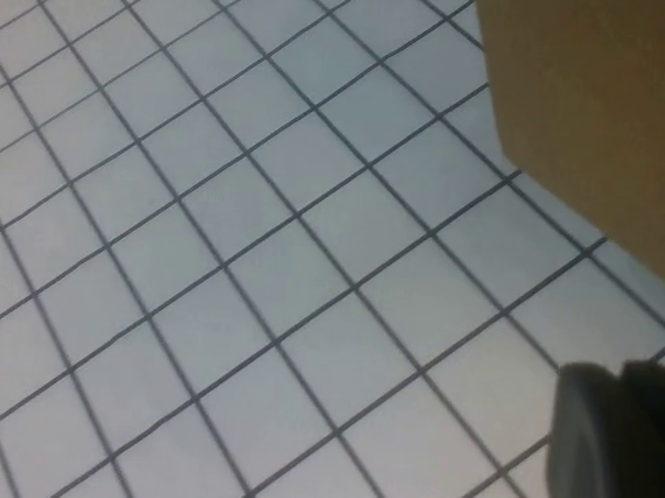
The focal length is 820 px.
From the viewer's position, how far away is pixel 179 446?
335 mm

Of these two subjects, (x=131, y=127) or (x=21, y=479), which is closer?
(x=21, y=479)

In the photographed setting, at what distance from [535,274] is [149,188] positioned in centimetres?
19.6

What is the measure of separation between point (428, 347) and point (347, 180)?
0.097m

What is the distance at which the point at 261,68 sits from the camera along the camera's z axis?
17.52 inches

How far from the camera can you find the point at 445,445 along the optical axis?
1.013ft

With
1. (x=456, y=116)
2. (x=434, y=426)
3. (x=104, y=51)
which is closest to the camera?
(x=434, y=426)

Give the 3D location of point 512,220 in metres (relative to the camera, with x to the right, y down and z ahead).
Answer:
(0.076, -0.012, 0.355)

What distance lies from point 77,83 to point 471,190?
0.244 metres

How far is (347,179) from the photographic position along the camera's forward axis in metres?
0.390

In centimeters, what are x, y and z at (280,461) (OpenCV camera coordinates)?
(-2.0, 8.3, 32.0)

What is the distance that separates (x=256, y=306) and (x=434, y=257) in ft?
0.266

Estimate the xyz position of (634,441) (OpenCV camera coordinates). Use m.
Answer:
(0.029, 0.018, 0.080)

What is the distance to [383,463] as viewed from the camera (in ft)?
1.020

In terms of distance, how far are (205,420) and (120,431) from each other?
0.038 m

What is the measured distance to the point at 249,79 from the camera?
44.3 centimetres

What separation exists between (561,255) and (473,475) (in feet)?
0.323

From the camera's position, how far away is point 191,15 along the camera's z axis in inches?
19.02

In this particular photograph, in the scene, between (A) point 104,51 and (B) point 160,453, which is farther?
(A) point 104,51

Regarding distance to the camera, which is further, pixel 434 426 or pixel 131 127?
pixel 131 127

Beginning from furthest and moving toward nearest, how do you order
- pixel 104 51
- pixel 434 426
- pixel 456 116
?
pixel 104 51
pixel 456 116
pixel 434 426

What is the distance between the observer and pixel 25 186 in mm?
440

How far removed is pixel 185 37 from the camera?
47.5 centimetres
